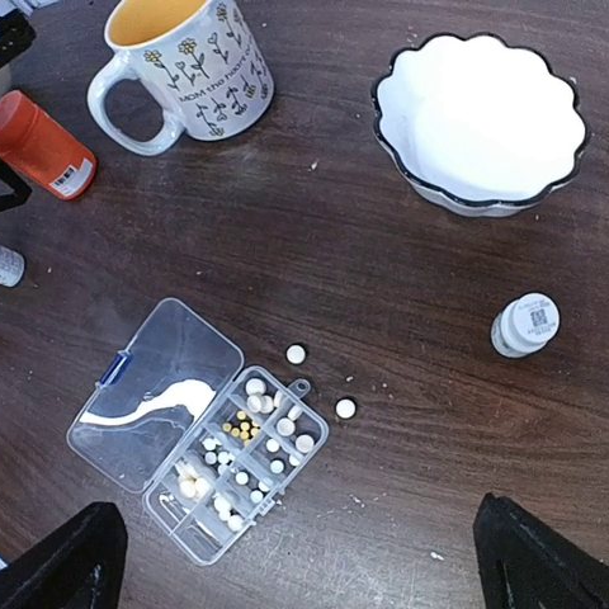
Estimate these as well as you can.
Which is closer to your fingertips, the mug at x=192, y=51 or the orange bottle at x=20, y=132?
Closest is the mug.
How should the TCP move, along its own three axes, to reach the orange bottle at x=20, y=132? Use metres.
It's 0.215m to the left, 0.098m up and 0.239m forward.
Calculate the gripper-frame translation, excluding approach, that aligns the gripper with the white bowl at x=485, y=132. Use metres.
Shift 0.129m to the right and 0.089m up.
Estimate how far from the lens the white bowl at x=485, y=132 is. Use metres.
0.259m.
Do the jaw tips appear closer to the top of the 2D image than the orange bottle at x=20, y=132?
No.
